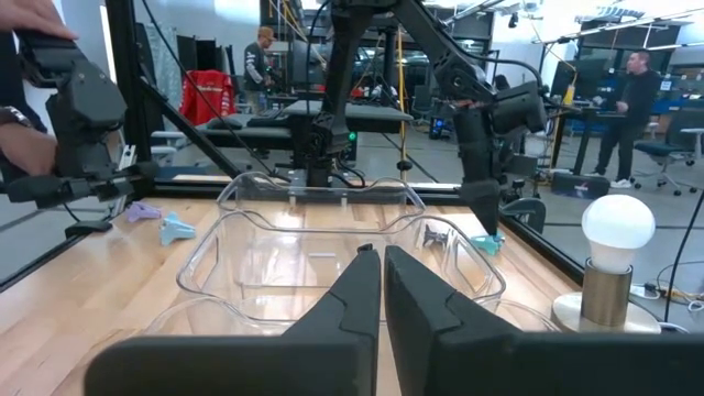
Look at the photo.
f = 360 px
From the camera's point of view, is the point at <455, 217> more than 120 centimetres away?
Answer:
no
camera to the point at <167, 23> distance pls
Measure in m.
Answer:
approx. 4.065 metres
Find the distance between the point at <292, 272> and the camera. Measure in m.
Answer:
approx. 0.486 metres
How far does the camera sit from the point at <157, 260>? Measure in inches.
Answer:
approx. 19.6 inches
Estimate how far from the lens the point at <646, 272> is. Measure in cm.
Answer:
approx. 216.4 centimetres
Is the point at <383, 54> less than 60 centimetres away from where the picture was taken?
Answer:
no
